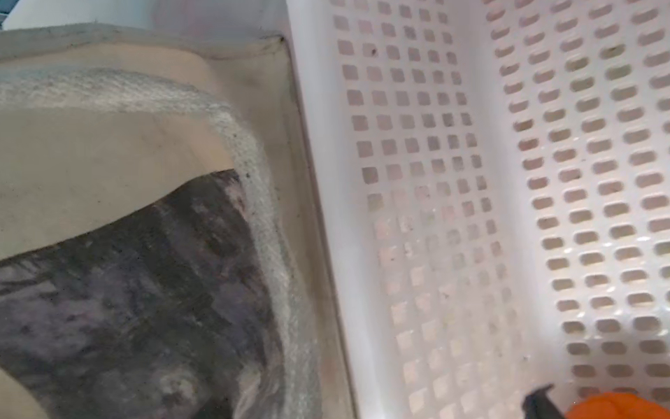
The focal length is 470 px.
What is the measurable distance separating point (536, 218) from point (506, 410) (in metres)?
0.085

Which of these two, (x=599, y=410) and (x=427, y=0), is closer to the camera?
(x=599, y=410)

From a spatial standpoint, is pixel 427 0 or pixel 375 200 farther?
pixel 427 0

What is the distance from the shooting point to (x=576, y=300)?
22.7 centimetres

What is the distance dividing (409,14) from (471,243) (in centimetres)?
10.9

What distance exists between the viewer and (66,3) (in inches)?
22.69

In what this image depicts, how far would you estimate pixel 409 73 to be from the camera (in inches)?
8.57

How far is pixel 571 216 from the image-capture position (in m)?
0.225

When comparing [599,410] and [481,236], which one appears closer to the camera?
[599,410]

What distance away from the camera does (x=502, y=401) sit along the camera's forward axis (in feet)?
0.717

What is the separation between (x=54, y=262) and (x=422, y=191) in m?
0.150

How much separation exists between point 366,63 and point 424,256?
0.082 m

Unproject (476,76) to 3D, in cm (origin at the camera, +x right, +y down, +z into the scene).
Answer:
(7.7, -6.7, 24.3)

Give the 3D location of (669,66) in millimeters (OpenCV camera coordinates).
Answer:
(148, -59, 192)

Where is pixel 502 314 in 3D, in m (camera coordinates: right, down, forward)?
(0.081, 0.046, 0.228)

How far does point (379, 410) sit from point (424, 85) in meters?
0.133

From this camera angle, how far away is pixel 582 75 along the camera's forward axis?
8.42 inches

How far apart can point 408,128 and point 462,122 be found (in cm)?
3.9

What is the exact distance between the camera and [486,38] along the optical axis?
242mm

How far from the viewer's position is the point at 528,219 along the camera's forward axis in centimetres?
23.8

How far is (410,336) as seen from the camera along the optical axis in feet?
0.639
